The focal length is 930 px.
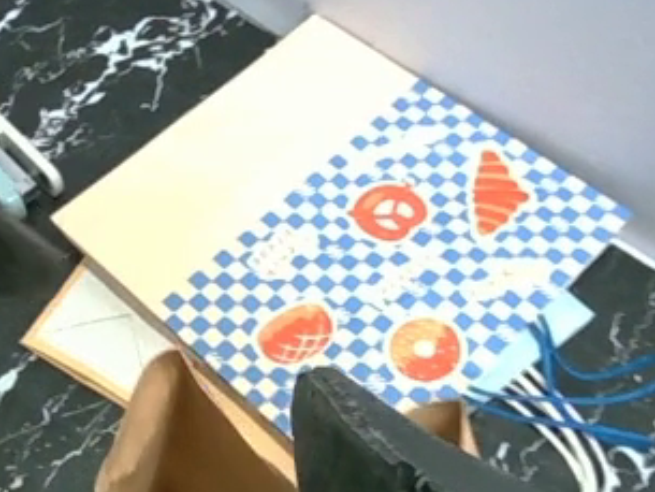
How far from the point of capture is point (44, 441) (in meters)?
0.57

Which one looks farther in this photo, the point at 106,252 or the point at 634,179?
the point at 634,179

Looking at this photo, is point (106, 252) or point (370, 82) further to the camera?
point (370, 82)

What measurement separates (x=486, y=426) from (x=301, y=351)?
12.6cm

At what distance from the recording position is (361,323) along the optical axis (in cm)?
61.1

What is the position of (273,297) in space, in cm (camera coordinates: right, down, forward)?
(-3.7, 3.4, 61.5)

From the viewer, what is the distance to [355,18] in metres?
0.74

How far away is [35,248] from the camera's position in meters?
0.20

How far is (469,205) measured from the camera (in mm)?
671

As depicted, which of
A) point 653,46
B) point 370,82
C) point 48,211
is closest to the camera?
point 653,46

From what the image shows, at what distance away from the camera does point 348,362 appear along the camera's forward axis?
596mm

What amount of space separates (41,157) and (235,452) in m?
0.44

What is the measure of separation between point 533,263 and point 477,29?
166 mm

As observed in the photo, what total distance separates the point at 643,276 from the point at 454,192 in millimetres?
140

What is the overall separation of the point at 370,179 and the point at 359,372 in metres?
0.15

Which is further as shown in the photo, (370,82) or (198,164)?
(370,82)

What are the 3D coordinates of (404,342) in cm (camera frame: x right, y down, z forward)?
(4.5, 6.1, 60.6)

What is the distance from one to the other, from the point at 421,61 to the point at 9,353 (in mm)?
373

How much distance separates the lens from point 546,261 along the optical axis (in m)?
0.65

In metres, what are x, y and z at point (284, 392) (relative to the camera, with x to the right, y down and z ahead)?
(-0.029, 0.091, 0.582)

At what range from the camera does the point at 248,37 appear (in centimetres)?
76.4

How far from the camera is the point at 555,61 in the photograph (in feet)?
2.17

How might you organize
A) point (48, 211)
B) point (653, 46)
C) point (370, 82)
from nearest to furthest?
point (653, 46) < point (48, 211) < point (370, 82)
